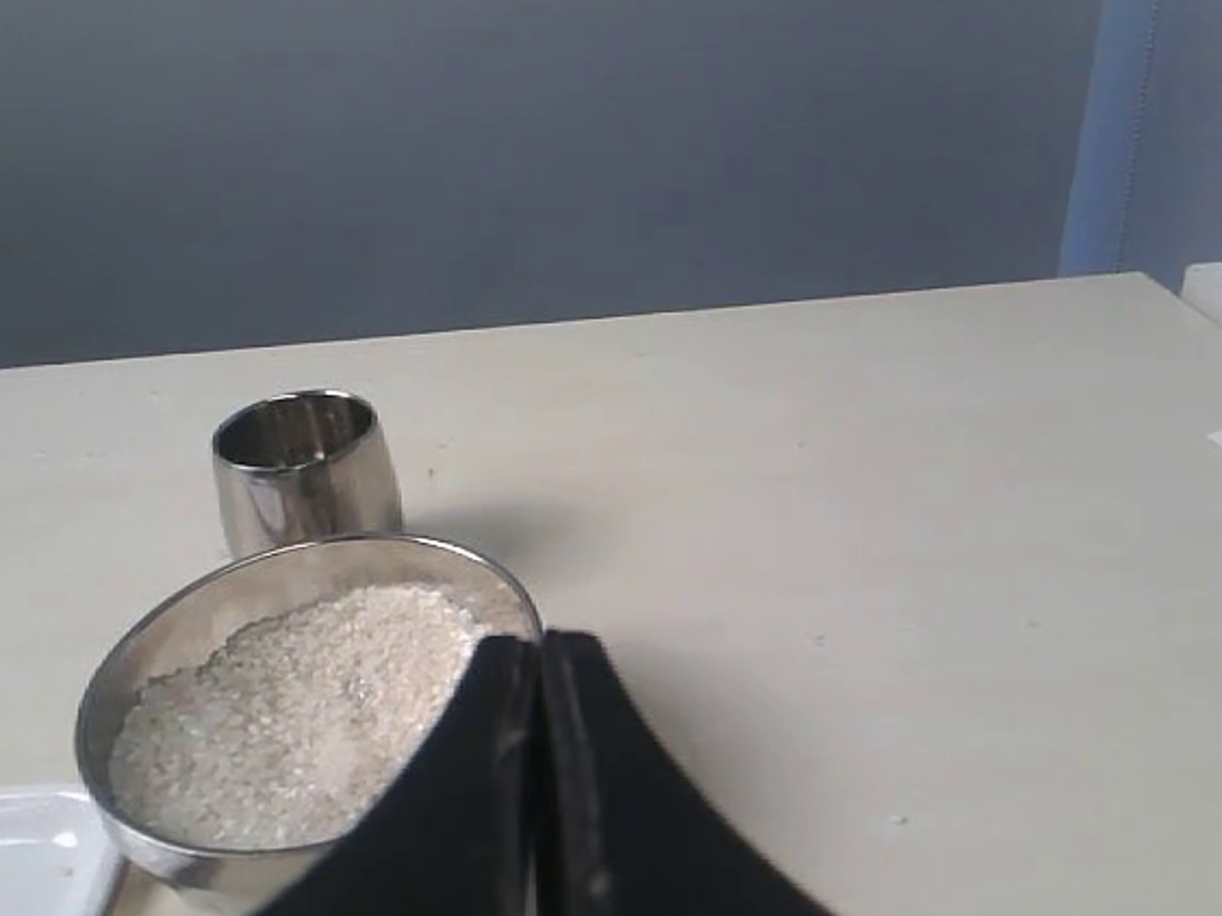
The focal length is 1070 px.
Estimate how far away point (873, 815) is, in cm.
34.1
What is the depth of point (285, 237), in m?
0.90
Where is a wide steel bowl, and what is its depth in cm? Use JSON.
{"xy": [181, 632], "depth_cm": 35.7}
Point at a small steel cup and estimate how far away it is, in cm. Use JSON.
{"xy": [320, 485], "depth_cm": 41.5}
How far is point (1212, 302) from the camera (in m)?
0.64
